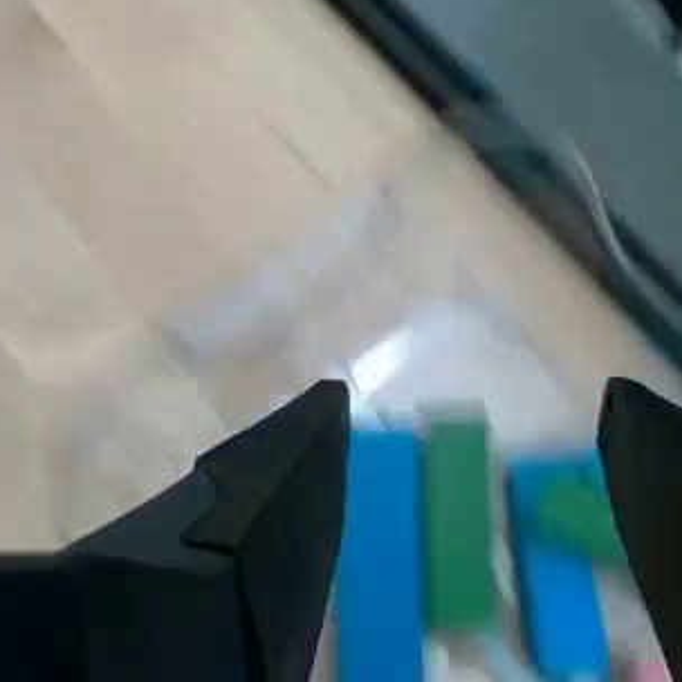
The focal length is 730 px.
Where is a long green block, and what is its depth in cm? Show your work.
Position in the image: (461, 602)
Endpoints: (461, 420), (461, 629)
Apparent size = 629 - 420 = 209 px
Physical size: about 7.0 cm
Depth = focal length * physical size / apparent size = 730 * 7.0 / 209 = 24.4 cm
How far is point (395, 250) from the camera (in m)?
0.309
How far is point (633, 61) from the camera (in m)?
1.381
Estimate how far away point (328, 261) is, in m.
0.304
